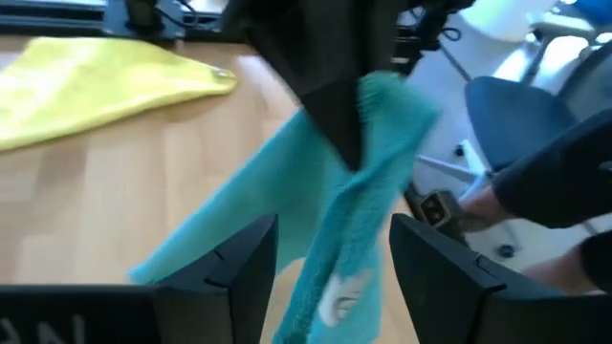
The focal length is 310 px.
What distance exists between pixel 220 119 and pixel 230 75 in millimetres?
109

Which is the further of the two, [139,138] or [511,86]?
[511,86]

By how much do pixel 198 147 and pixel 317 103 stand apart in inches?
14.34

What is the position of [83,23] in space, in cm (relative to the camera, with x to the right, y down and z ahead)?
(-38.5, -26.0, 52.4)

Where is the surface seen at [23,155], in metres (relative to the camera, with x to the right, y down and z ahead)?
(-0.356, -0.025, 0.382)

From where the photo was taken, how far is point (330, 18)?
0.105 meters

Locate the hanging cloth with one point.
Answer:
(359,191)

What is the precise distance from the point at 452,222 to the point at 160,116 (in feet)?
1.455

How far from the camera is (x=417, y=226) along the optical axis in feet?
0.293

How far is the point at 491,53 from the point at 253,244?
2939 millimetres

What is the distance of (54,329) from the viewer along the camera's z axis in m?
0.036

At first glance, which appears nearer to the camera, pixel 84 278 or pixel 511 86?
pixel 84 278

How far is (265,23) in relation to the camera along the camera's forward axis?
0.119 meters

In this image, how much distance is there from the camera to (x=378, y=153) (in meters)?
0.118

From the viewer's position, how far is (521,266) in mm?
1448

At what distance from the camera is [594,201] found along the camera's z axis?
690mm

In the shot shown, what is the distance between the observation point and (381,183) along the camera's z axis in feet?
0.388

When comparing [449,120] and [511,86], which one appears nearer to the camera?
[511,86]
